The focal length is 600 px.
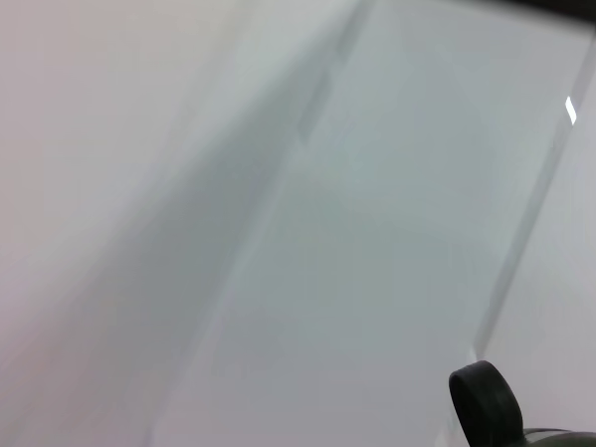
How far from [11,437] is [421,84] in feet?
2.544

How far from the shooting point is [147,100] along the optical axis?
22.86 inches

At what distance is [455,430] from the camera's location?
0.864m

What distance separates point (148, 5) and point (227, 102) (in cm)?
21.3

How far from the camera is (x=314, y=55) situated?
960 millimetres

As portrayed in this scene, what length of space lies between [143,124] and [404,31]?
0.604 m

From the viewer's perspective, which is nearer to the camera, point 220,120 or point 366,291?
point 220,120

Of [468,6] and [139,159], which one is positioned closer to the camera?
[139,159]

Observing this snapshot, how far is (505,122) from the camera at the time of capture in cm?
97.7

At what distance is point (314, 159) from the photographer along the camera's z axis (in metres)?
0.992

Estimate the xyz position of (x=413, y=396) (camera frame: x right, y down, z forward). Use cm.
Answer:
(16.9, 25.4, 89.0)

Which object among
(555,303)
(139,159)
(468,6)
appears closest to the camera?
(139,159)

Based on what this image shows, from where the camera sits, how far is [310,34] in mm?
917

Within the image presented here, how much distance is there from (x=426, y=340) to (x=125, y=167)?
1.761 ft

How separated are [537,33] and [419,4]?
200mm

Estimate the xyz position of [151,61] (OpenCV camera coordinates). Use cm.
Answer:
(-13.6, -15.1, 56.7)

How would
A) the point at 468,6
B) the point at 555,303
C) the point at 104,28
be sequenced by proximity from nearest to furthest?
the point at 104,28 < the point at 555,303 < the point at 468,6

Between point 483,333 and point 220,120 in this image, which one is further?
point 483,333

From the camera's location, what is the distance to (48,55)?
1.471ft

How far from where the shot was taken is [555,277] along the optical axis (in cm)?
89.2

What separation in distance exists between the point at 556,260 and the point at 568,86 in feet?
0.947

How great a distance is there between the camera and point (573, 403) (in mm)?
845

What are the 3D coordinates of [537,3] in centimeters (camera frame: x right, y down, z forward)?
(40.2, -36.9, 103.6)
